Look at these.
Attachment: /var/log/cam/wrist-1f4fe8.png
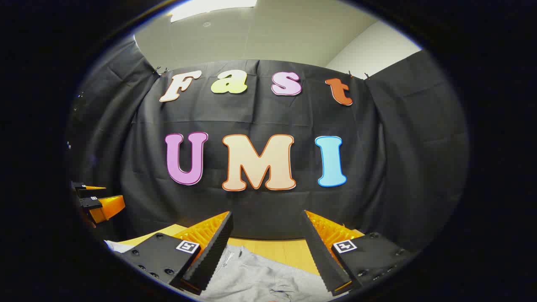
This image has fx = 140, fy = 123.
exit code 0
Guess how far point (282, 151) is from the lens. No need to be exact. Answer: about 28 in
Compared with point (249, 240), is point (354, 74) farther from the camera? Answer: yes
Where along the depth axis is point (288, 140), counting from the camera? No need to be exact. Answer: about 28 in
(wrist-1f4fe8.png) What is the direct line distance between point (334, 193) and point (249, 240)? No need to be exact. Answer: about 22 in
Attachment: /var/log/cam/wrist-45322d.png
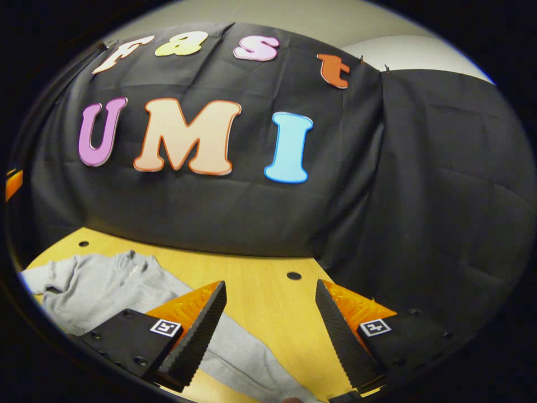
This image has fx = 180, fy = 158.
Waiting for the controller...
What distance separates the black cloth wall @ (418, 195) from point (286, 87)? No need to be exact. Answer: about 30 in
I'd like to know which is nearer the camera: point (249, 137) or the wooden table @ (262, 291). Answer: the wooden table @ (262, 291)
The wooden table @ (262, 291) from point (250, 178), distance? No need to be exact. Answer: about 18 in
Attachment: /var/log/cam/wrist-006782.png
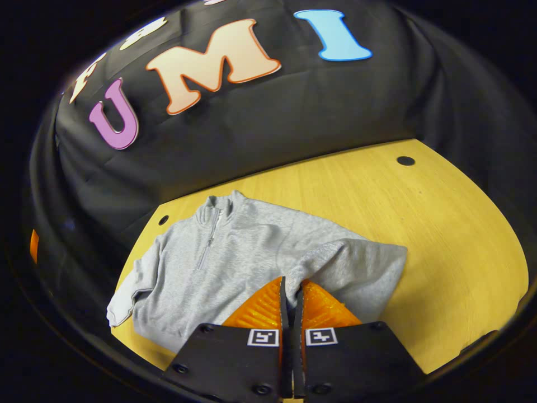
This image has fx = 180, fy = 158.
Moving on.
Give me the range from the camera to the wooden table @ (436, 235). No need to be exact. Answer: about 8 in
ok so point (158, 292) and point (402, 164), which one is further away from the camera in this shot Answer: point (402, 164)
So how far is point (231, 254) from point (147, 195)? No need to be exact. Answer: about 25 in
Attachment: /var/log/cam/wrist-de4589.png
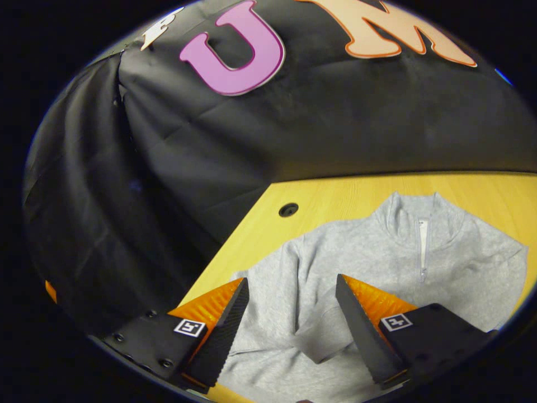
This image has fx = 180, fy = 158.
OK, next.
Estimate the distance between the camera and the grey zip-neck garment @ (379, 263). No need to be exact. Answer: about 9 in
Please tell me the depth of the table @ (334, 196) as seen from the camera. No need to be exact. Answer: about 17 in
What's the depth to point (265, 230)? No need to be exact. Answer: about 17 in
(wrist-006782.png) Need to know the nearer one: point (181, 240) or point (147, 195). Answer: point (181, 240)
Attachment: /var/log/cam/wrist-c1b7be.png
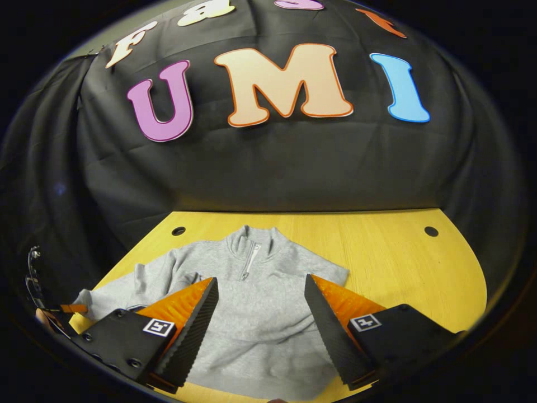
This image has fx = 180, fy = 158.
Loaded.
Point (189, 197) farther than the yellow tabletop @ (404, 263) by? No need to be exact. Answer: about 13 in
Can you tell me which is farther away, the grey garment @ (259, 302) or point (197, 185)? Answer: point (197, 185)
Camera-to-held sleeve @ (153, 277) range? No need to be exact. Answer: about 14 in
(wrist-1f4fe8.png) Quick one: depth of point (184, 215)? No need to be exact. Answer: about 23 in
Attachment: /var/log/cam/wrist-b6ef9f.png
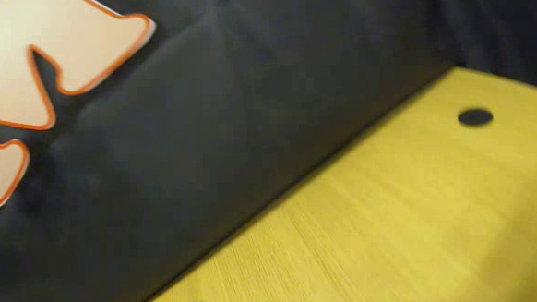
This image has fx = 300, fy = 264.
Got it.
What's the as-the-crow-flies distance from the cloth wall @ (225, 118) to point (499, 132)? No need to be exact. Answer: about 15 in
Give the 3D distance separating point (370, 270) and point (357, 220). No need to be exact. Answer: about 3 in
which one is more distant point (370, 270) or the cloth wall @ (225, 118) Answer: the cloth wall @ (225, 118)
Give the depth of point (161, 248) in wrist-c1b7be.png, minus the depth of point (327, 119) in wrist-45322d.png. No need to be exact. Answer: -8 in
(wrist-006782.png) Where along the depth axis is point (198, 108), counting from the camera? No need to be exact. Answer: about 19 in
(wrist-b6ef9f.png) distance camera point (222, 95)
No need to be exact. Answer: about 16 in
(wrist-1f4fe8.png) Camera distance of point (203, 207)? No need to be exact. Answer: about 24 in
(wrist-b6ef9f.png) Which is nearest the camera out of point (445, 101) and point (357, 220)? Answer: point (357, 220)
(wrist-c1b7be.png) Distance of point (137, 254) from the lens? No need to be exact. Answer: about 18 in
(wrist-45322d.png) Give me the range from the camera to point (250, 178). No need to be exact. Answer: about 26 in
